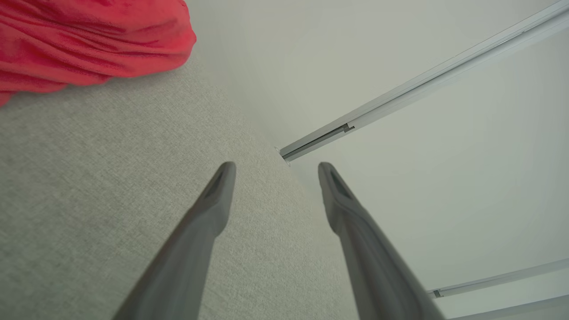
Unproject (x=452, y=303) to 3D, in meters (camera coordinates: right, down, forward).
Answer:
(0.893, 0.803, 1.102)

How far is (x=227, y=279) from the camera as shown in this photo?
0.203m

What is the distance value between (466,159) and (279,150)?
642mm

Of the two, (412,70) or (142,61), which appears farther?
(412,70)

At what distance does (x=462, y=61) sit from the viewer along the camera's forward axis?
0.585m

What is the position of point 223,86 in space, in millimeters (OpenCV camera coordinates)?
(-108, -117, 383)

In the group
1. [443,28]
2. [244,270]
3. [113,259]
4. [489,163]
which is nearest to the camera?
[113,259]

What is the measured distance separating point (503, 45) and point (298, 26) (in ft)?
1.832

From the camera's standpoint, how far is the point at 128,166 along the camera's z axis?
6.78 inches

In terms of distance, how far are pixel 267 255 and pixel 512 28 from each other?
32.03 inches

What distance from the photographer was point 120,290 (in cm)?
13.5

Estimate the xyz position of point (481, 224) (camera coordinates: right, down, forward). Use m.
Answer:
(0.809, 0.295, 0.861)

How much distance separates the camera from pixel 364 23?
56.4 cm

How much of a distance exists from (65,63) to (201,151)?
0.135 m

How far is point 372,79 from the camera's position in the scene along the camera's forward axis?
2.076 ft

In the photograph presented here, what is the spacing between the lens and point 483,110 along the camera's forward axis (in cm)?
63.9

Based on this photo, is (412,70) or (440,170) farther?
(440,170)

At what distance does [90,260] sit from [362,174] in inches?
31.24

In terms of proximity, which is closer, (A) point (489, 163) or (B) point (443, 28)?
(B) point (443, 28)

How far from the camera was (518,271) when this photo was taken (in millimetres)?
971

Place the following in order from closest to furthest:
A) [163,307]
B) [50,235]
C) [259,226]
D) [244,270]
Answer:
1. [163,307]
2. [50,235]
3. [244,270]
4. [259,226]

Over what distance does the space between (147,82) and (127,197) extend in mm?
130

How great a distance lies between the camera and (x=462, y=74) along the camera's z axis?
59.9 cm
